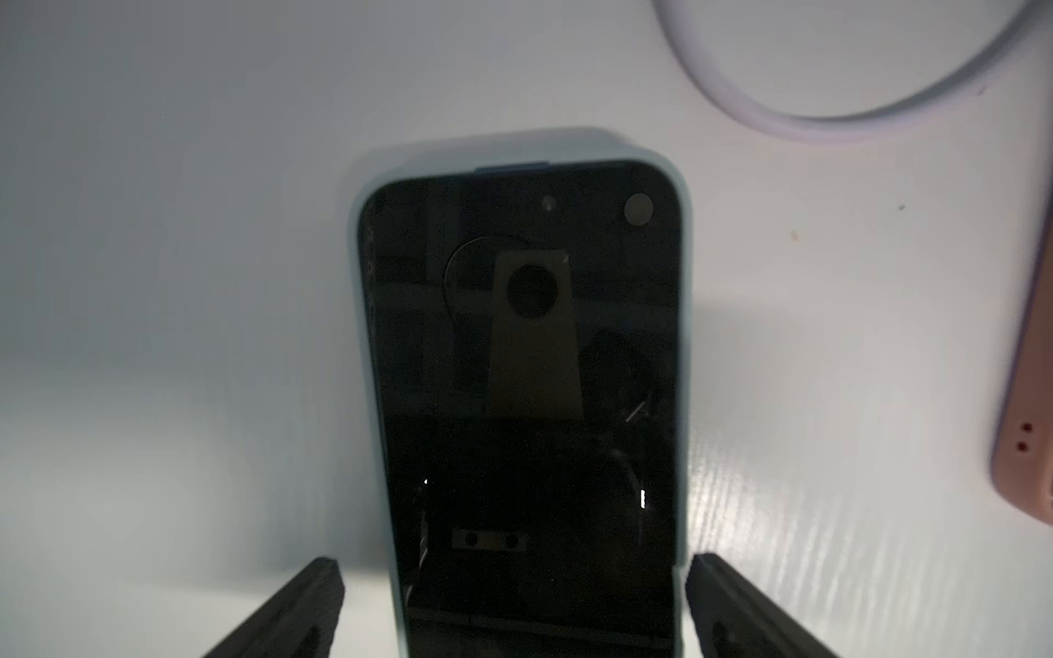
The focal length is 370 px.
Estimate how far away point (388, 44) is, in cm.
8.2
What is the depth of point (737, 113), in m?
0.081
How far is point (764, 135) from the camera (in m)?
0.081
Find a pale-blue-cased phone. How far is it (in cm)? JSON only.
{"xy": [525, 456], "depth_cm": 8.8}
